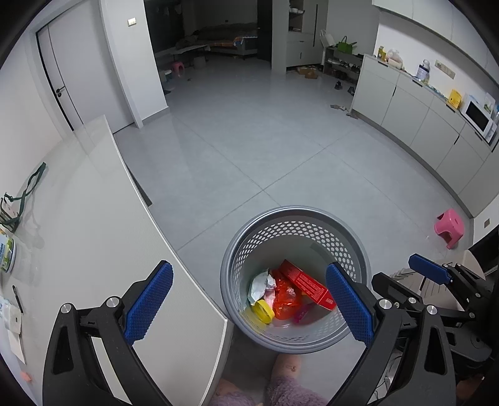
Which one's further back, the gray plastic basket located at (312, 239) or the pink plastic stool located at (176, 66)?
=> the pink plastic stool
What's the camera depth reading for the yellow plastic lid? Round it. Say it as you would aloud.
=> seventeen inches
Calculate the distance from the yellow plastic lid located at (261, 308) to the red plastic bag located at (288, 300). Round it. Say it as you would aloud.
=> three inches
